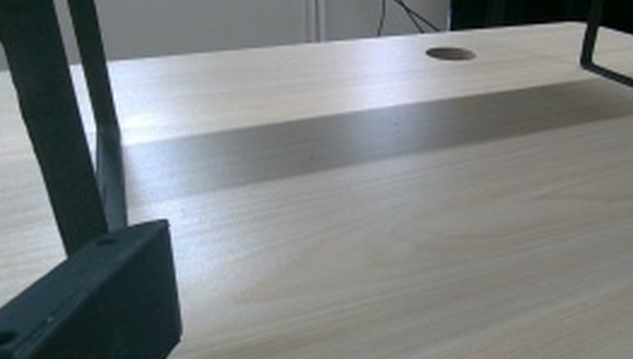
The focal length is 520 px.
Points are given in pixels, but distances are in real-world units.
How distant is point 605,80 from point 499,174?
0.898ft

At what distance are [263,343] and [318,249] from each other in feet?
0.226

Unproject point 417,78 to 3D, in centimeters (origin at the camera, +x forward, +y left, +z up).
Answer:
(51.4, -10.1, 10.0)

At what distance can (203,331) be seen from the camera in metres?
0.218

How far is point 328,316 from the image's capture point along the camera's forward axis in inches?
8.76

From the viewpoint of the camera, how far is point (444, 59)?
0.588m

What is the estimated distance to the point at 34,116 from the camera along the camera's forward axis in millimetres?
172

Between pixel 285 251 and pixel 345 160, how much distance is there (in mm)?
110

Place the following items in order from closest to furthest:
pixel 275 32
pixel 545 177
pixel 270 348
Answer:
pixel 270 348, pixel 545 177, pixel 275 32

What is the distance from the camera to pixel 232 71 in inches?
21.15

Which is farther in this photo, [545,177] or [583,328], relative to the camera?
[545,177]

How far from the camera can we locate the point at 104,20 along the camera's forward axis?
51.51 inches

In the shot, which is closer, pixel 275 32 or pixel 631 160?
pixel 631 160

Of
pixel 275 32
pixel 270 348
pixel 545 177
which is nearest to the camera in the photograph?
pixel 270 348

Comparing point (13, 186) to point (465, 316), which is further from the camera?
point (13, 186)

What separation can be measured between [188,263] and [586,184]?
0.806 ft

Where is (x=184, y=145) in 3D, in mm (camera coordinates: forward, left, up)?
(386, 92, 23)

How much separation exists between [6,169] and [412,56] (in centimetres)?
40.8

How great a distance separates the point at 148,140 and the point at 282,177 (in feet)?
0.384

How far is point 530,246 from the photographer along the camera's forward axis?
26.2 centimetres

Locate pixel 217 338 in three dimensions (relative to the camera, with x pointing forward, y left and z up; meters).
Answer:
(0.213, 0.039, -0.064)

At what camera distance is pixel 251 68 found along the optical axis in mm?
549

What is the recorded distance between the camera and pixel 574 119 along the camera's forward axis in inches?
16.54
